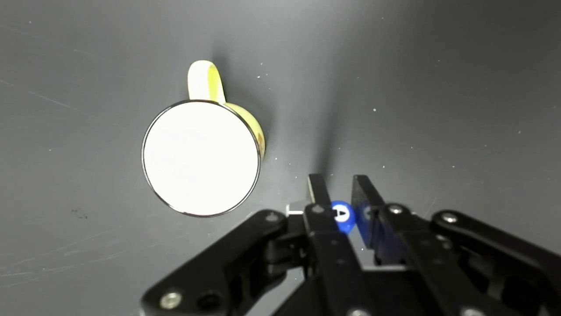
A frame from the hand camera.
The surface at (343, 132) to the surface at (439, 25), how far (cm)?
I get 13.5 centimeters.
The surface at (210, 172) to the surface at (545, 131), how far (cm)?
I get 33.0 centimeters.
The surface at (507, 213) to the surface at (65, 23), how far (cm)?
I get 49.7 centimeters.
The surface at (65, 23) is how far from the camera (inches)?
Maybe 12.7 inches.
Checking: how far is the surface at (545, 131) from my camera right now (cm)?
Its depth is about 32.2 centimeters.
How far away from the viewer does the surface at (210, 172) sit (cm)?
It's 25.8 centimeters away.
